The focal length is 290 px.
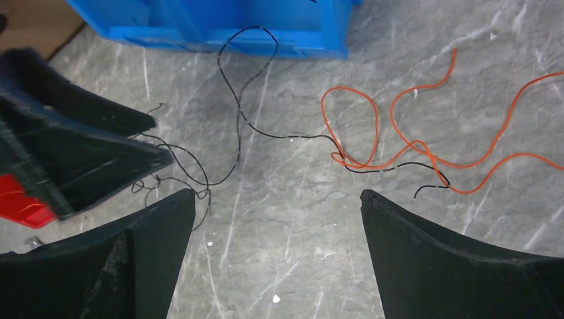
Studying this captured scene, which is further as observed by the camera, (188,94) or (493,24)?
(188,94)

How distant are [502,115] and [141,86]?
0.426 m

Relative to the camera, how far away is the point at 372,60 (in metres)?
0.277

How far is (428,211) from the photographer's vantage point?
26.1 cm

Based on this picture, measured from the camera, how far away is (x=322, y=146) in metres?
0.301

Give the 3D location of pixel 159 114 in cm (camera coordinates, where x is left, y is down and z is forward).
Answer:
(17.6, -6.0, 39.4)

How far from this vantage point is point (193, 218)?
0.146 metres

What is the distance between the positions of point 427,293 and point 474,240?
0.021 m

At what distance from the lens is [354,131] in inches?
11.28

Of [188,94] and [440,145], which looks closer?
[440,145]

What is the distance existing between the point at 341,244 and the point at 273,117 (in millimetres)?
154

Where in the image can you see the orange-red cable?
(374, 127)

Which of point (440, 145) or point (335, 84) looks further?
point (335, 84)

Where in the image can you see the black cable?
[240,113]

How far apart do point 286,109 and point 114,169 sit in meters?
0.175

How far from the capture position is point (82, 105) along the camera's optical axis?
26.9cm

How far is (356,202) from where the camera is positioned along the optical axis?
0.288m

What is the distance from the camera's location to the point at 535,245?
9.05 inches

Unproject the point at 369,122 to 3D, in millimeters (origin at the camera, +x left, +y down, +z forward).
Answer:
(-80, -35, 280)
